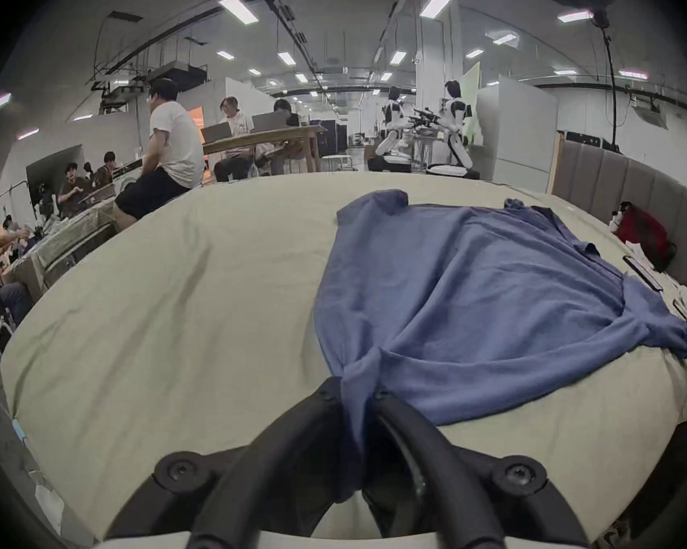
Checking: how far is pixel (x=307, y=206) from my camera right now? 0.497 meters.
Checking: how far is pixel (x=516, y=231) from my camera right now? 0.328 meters.
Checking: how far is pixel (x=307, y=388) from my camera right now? 0.143 meters.
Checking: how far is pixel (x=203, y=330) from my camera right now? 0.188 meters.
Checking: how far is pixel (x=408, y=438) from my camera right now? 0.061 meters.
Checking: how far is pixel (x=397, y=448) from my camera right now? 0.062 meters.
